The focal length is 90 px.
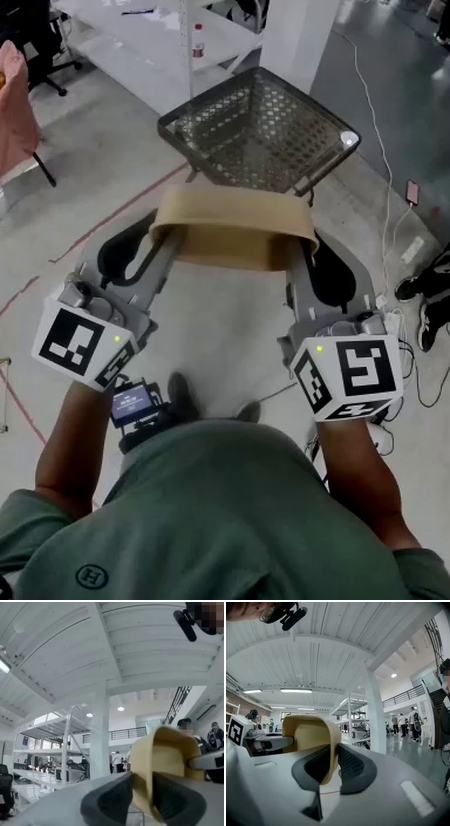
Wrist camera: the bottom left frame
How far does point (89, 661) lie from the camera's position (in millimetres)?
1424

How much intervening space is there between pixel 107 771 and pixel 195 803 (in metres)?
1.176

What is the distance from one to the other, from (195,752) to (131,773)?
0.386ft

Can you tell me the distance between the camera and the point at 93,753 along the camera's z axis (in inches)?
43.10

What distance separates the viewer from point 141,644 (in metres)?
1.102

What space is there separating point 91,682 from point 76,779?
5.269 feet

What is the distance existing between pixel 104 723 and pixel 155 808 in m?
1.197

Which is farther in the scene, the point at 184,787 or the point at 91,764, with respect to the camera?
the point at 91,764

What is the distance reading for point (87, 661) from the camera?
1417 mm

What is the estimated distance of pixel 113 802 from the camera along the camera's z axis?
59 millimetres

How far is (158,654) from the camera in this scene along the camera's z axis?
1.145 meters

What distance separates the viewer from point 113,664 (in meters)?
1.378

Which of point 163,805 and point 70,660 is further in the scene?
point 70,660

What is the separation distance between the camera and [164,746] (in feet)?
0.398

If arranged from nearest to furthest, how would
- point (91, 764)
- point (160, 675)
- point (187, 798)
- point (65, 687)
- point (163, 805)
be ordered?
point (187, 798)
point (163, 805)
point (91, 764)
point (160, 675)
point (65, 687)

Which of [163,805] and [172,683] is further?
[172,683]

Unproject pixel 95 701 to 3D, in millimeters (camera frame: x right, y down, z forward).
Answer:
(-242, -197, 1421)

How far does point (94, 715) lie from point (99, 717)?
0.107 metres

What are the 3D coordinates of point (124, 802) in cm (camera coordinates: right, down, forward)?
(0.8, 9.6, 7.1)

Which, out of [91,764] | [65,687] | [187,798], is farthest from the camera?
[65,687]

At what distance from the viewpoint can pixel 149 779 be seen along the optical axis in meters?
0.073

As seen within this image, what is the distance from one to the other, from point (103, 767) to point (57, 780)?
57.1cm

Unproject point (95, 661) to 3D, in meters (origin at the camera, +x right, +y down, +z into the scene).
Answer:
(-0.279, -0.828, 1.424)
